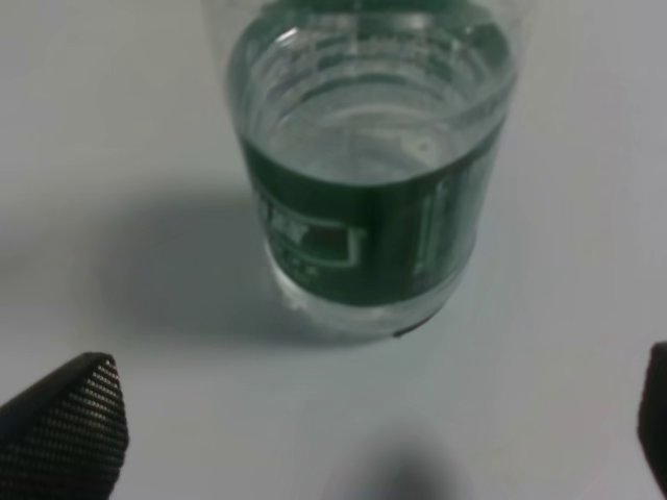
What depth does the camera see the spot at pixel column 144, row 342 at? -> It's 16.7cm away.
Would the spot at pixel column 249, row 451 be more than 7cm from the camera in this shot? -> Yes.
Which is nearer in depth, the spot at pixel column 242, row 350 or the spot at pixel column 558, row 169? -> The spot at pixel column 242, row 350 is closer to the camera.
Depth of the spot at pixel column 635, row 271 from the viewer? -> 18.2cm, roughly.
